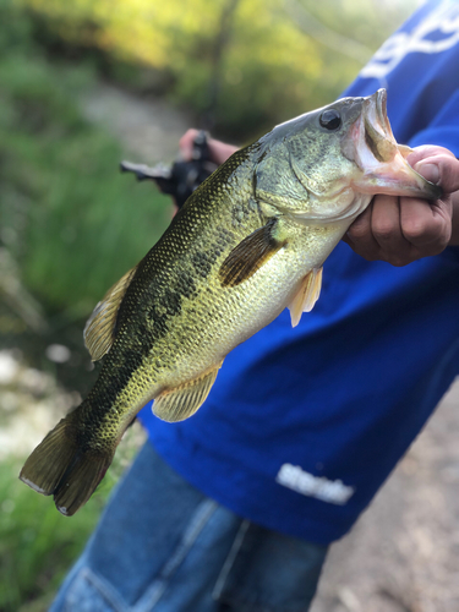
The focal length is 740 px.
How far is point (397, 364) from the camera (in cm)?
65.5
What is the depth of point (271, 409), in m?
0.691
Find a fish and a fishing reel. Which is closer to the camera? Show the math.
Fish: at (222, 280), depth ≈ 51.0 cm
Fishing reel: at (178, 171), depth ≈ 77.3 cm
Depths: 51.0 < 77.3
Closer: fish
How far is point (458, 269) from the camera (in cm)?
61.1
